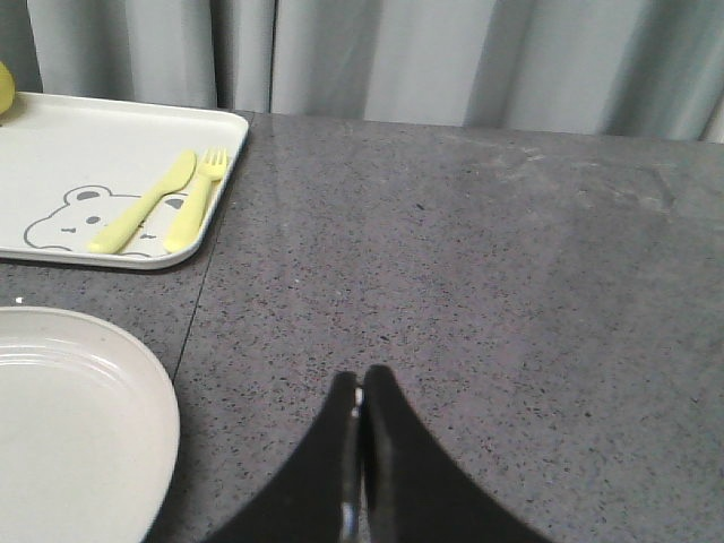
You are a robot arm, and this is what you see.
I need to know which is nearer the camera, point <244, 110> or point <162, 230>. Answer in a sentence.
The closer one is point <162, 230>.
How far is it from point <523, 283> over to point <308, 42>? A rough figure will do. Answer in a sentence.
It's about 36 cm.
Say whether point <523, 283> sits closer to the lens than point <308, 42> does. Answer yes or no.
yes
